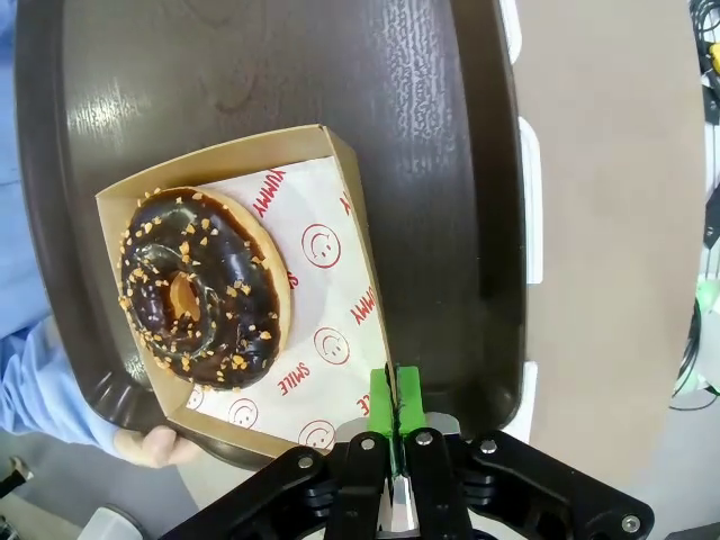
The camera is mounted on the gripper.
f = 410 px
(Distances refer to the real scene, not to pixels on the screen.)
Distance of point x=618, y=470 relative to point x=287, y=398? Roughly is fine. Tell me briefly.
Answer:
From point x=287, y=398 to point x=618, y=470 it is 62cm.
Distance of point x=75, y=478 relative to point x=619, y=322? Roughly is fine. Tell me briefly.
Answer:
From point x=619, y=322 to point x=75, y=478 it is 318cm.
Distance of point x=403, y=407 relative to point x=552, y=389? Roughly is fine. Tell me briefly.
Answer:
From point x=552, y=389 to point x=403, y=407 it is 43cm.
